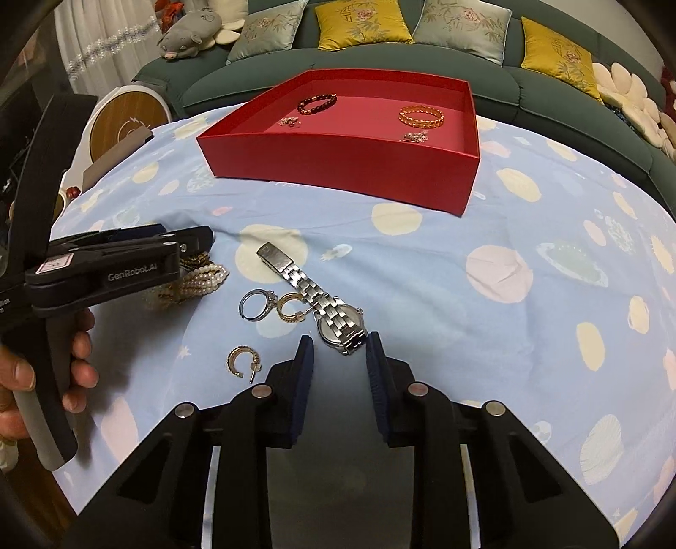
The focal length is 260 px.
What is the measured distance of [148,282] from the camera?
9.9cm

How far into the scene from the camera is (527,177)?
189mm

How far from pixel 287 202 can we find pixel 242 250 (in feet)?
0.171

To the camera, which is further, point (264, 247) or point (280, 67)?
point (280, 67)

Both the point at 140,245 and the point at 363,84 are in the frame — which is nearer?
the point at 140,245

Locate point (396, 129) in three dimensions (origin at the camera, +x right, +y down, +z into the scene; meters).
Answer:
(0.065, -0.160, 0.251)

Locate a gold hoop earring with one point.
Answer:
(292, 307)

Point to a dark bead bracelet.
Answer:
[317, 104]

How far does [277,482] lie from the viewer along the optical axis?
8.9 centimetres

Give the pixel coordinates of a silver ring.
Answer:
(254, 305)

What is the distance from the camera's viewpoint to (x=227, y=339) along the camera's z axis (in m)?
0.134

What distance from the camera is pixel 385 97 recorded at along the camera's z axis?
1.012 ft

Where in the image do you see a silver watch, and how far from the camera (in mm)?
[334,323], 129 mm

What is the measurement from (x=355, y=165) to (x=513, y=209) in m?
0.128

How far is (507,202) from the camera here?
17.1cm

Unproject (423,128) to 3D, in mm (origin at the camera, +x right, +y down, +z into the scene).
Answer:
(96, -164, 250)

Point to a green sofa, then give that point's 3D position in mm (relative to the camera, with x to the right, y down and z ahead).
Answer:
(380, 63), at (137, -676, 626)

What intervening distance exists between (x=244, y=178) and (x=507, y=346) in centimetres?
24.7

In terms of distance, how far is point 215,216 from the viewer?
0.628 ft

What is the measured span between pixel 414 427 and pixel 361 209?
0.146 metres

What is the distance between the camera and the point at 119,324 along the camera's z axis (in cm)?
14.6

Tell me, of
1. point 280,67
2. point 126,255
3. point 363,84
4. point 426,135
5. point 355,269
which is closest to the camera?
point 126,255

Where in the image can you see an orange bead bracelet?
(421, 116)
